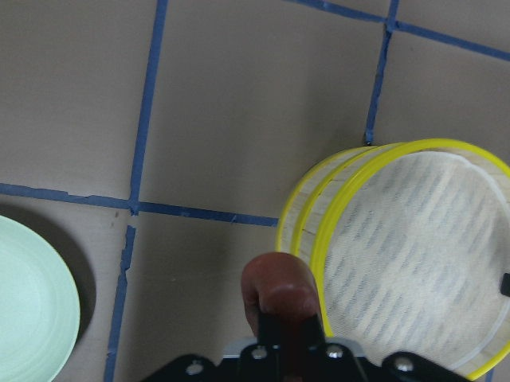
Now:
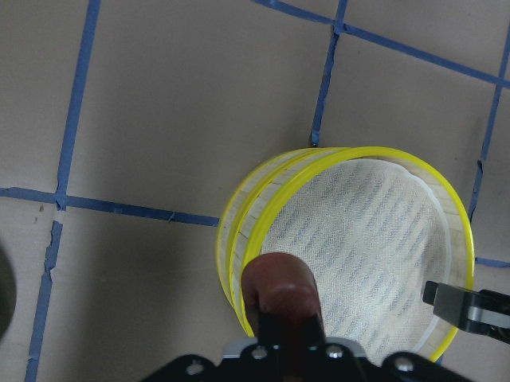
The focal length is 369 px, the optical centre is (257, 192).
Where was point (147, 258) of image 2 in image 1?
[212, 258]
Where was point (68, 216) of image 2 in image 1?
[141, 220]
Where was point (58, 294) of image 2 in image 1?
[133, 293]
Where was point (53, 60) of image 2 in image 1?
[123, 77]
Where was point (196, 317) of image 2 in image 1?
hidden
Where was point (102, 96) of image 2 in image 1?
[167, 108]
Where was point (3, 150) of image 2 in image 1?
[82, 161]
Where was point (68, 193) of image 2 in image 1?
[140, 199]
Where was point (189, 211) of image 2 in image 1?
[249, 212]
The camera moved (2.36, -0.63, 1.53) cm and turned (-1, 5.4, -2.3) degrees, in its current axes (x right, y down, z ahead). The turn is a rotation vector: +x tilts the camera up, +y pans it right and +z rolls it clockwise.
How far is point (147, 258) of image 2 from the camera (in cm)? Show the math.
In image 1: (212, 258)
Lens distortion: small
With the camera's turn undone = (212, 258) rotated by (1, -5.4, 2.3) degrees = (174, 250)
Parallax in x = 174 - 147 = 27 px
Pixels from centre = 174 - 257 = -83 px
Depth = (focal length · move right - pixels from centre · move ahead) / parallax = (369 · 2.36 - (-83) · 1.53) / 27 = (870.84 - (-126.99)) / 27 = 997.83 / 27 = 37.0 cm
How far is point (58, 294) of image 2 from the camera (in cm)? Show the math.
In image 1: (133, 293)
Lens distortion: small
With the camera's turn undone = (133, 293) rotated by (1, -5.4, 2.3) degrees = (90, 284)
Parallax in x = 90 - 58 = 32 px
Pixels from centre = 90 - 257 = -167 px
Depth = (focal length · move right - pixels from centre · move ahead) / parallax = (369 · 2.36 - (-167) · 1.53) / 32 = (870.84 - (-255.51)) / 32 = 1126.35 / 32 = 35.2 cm
